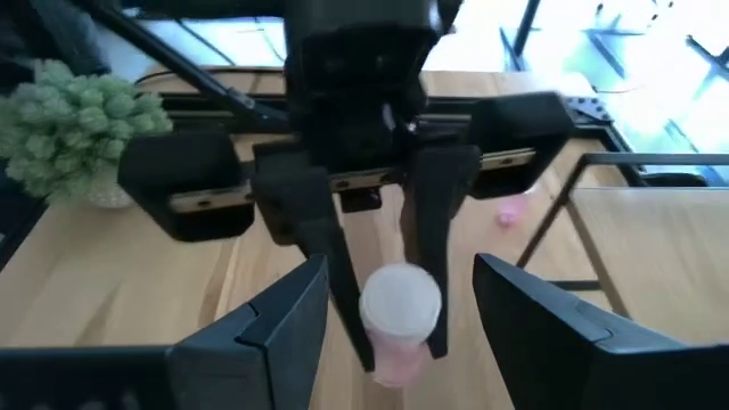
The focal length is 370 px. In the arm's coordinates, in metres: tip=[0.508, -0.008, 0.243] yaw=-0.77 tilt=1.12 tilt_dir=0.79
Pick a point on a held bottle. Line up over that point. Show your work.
Held bottle: at (400, 319)
Where the gripper would land: (402, 305)
Gap right in the picture ≈ -0.001 m
Gap up in the picture ≈ -0.004 m
Picture right, in the arm's axes = (cos(yaw), sin(yaw)) = (cos(-0.77), sin(-0.77)) = (0.718, -0.696)
Picture up, in the arm's axes = (-sin(yaw), cos(yaw)) = (0.696, 0.718)
Move = gap right × picture right + gap up × picture up = -0.001 × (0.718, -0.696) + (-0.004) × (0.696, 0.718) = (-0.004, -0.002) m
Target = tip + move = (0.508, -0.008) + (-0.004, -0.002) = (0.504, -0.010) m
Length of the move = √((-0.004)² + (-0.002)²) = 0.004 m
Already lined up (within 0.02 m)? 0.004 < 0.02, so yes
